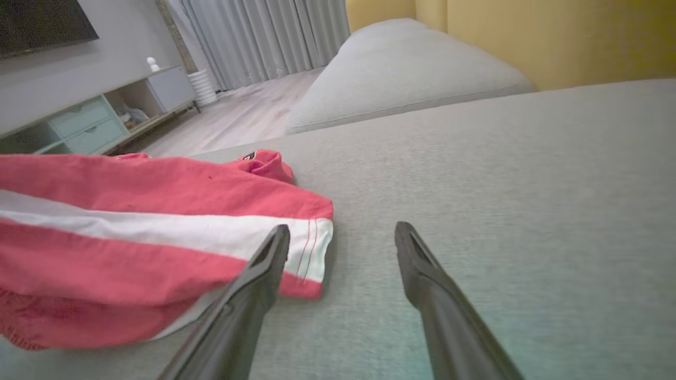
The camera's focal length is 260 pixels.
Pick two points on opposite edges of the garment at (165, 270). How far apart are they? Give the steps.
True size ≈ 13.5 cm
Edges: (164, 158), (167, 333)
Size in the image = √((167 - 164)² + (333 - 158)²) = 175 px
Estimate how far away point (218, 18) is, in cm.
318.4
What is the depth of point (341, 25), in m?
3.117
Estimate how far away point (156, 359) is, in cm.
16.2
